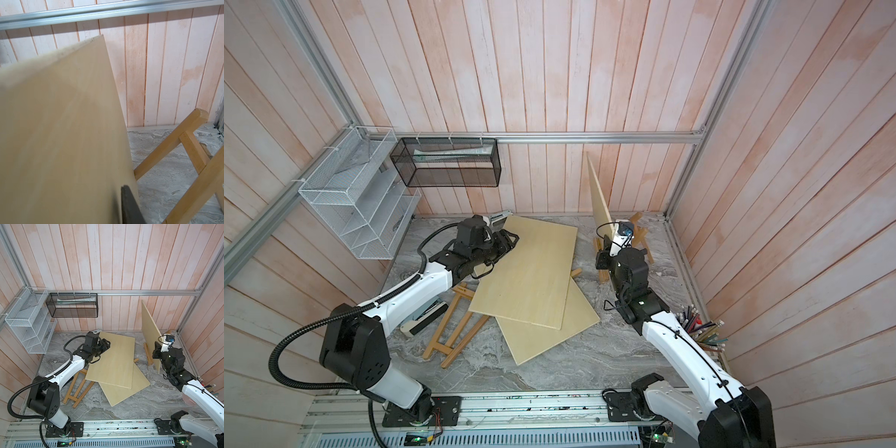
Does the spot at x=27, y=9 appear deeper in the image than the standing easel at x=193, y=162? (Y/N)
Y
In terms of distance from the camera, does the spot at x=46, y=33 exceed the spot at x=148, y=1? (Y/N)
Y
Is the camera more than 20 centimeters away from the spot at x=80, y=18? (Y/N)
Y
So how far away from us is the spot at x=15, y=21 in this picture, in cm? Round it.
40
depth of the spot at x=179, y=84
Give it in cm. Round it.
50
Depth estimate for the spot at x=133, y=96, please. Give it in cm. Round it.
53
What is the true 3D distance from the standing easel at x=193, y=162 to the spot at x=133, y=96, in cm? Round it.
34
